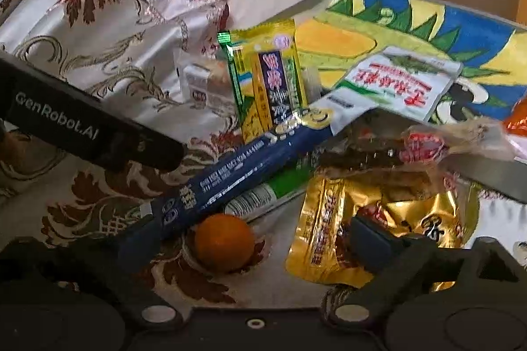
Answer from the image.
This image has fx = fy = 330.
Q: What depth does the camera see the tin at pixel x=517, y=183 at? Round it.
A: 17 centimeters
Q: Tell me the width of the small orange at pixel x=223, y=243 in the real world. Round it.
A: 4 centimeters
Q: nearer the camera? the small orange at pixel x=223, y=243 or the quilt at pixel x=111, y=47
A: the small orange
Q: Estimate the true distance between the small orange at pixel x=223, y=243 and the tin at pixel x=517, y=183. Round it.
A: 19 centimeters
